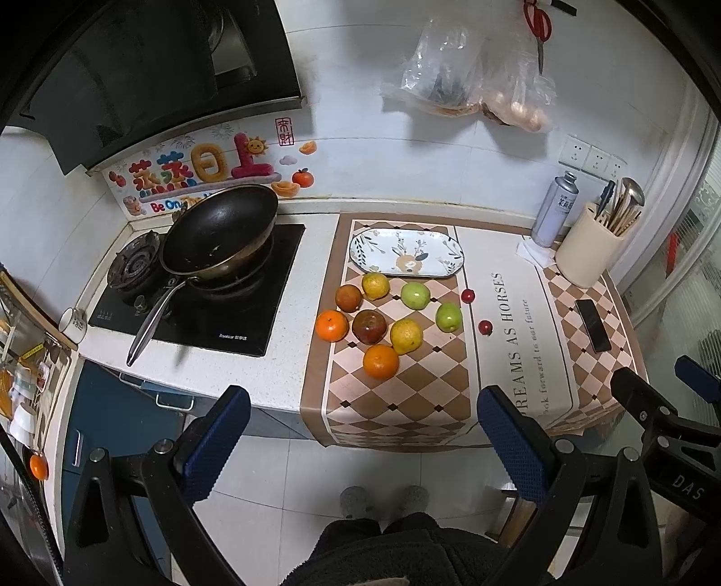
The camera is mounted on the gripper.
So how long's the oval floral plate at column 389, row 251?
28.3 cm
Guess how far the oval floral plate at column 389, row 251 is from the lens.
67.8 cm
